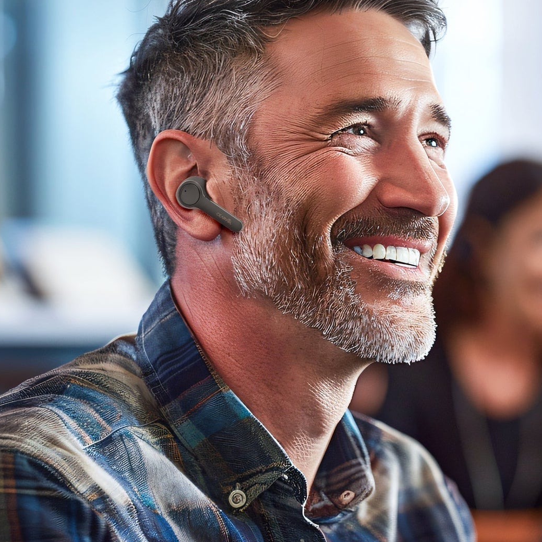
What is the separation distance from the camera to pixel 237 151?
75cm

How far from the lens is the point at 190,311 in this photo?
0.79 meters

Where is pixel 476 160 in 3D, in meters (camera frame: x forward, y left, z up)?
(5.13, -1.02, 0.55)

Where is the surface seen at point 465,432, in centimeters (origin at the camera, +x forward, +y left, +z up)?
(233, -44, -36)

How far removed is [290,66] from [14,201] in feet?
14.7

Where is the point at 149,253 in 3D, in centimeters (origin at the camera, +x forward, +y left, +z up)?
(519, 61, 9)

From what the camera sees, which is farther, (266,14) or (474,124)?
(474,124)

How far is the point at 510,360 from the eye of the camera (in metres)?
2.46

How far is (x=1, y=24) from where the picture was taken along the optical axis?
196 inches

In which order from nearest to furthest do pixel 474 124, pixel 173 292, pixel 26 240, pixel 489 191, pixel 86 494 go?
pixel 86 494, pixel 173 292, pixel 489 191, pixel 26 240, pixel 474 124

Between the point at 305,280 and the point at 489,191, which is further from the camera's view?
the point at 489,191

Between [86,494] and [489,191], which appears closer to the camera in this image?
[86,494]

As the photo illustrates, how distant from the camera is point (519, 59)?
5.28 meters

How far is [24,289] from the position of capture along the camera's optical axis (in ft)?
12.5

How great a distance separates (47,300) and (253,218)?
3.13 m

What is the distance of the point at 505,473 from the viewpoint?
7.69ft

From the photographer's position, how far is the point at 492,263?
2.28 meters

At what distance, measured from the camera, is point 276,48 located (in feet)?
2.43

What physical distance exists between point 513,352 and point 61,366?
6.02 ft

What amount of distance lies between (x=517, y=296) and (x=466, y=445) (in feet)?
1.16

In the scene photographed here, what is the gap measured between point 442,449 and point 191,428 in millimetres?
1644

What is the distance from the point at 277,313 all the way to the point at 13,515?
234 mm

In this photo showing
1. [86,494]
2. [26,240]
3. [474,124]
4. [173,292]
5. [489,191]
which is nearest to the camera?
[86,494]
